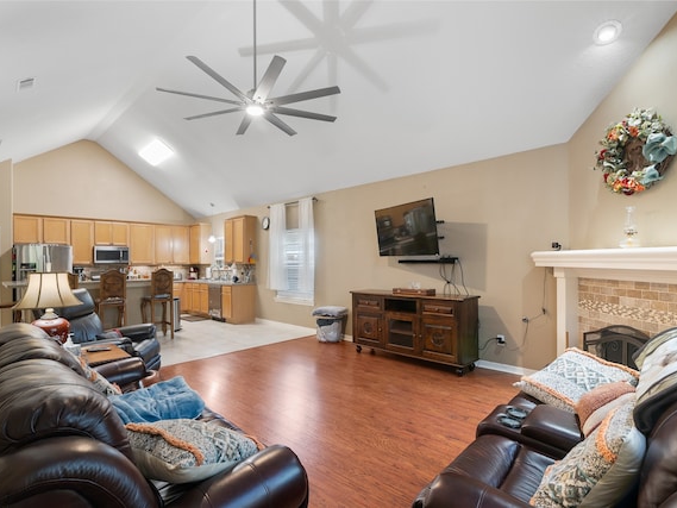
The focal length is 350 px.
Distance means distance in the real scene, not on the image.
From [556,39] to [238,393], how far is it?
171 inches

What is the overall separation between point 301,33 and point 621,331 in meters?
4.12

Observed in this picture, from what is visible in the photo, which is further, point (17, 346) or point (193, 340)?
point (193, 340)

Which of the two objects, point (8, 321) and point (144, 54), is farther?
point (8, 321)

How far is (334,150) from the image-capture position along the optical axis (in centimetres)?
524

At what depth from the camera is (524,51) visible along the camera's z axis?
320cm

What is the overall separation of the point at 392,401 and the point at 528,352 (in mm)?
1834

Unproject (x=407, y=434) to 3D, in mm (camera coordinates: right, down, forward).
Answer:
(528, 1396, 2736)

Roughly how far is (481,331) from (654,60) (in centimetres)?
307

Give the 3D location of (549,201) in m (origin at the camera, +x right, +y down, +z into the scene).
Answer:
(2.32, -0.58, 3.98)

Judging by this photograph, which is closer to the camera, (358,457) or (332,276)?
(358,457)

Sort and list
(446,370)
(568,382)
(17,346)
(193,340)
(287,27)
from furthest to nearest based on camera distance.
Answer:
(193,340) → (446,370) → (287,27) → (568,382) → (17,346)

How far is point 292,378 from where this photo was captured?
3.98 meters

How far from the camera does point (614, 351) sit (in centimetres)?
331

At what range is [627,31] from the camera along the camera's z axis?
9.72 ft

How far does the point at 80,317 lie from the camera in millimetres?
4004

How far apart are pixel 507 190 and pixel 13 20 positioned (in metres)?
4.70

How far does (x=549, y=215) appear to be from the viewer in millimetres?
3981

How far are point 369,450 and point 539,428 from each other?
4.13ft

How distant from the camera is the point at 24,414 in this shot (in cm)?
82

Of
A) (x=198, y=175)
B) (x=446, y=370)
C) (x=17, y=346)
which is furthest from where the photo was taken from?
(x=198, y=175)

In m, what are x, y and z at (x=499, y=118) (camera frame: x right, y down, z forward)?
(1.74, -1.48, 3.90)

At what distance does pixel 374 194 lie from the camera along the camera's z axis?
561 cm
